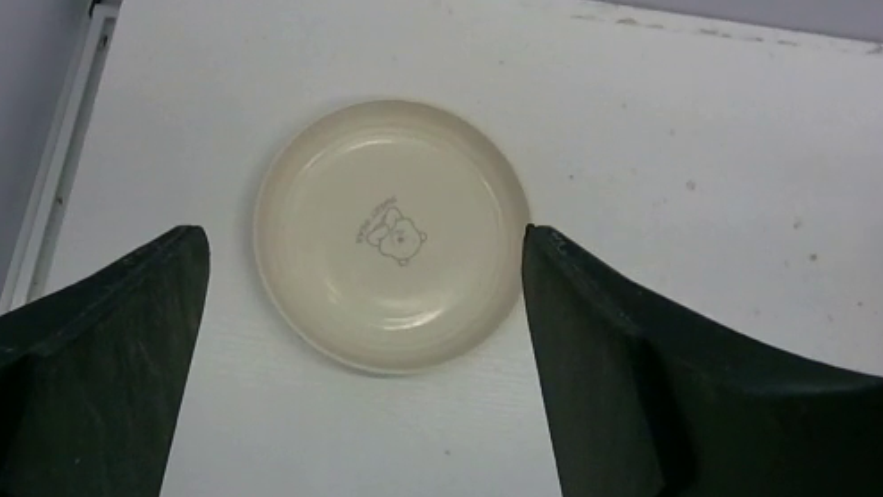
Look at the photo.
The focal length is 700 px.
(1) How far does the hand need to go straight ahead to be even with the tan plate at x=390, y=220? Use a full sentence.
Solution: Measured along the approach axis, the fingertips are short of the tan plate at x=390, y=220 by 205 millimetres.
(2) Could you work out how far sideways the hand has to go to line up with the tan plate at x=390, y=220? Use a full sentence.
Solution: Laterally, the tan plate at x=390, y=220 lies away from the gripper tips by 7 millimetres right.
